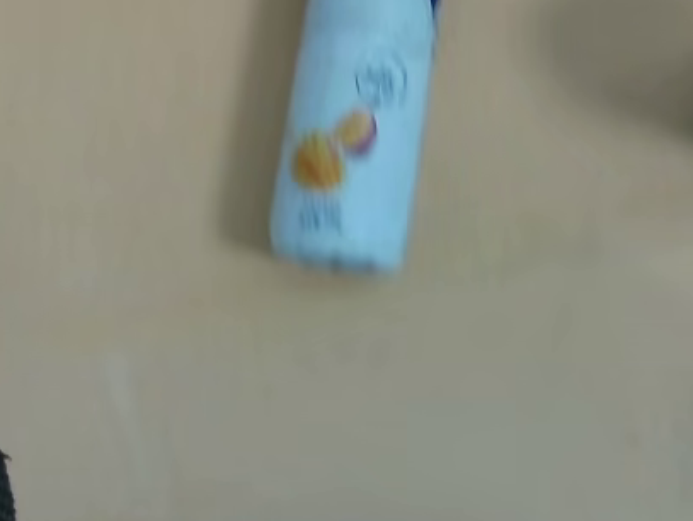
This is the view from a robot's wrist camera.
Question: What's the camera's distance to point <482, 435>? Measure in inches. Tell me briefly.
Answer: The z-distance from the camera to point <482, 435> is 15.5 inches.

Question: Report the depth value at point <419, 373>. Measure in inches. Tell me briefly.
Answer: The distance between the lens and point <419, 373> is 15.6 inches.

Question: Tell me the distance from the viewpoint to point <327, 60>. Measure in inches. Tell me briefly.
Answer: Point <327, 60> lies at roughly 14.3 inches from the camera.

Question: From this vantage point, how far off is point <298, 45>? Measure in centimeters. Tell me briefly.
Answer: Measured from the camera, point <298, 45> is 40.9 centimeters away.

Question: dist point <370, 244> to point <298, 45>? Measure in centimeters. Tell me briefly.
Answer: The vector from point <370, 244> to point <298, 45> has a length of 9.8 centimeters.

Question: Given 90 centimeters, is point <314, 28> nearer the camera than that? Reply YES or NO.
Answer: YES.

